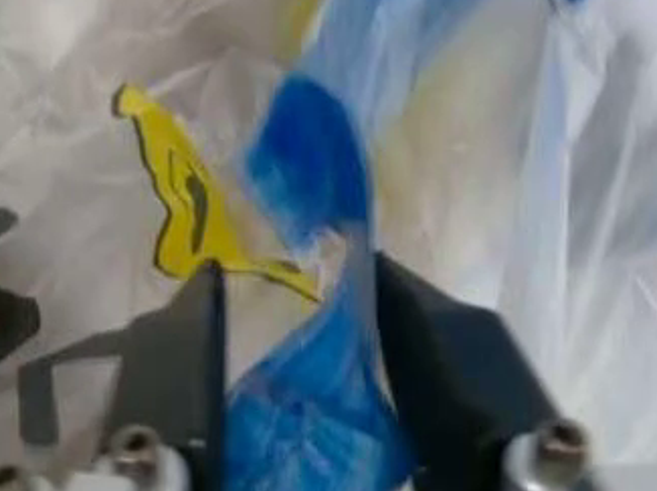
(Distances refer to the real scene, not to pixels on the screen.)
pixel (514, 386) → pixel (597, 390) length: 12 centimeters.
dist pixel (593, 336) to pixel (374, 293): 11 centimeters.
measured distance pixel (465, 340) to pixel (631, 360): 12 centimeters.
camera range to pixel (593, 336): 21 centimeters.
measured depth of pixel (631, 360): 21 centimeters.
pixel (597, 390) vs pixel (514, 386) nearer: Pixel (514, 386).
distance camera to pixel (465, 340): 11 centimeters.
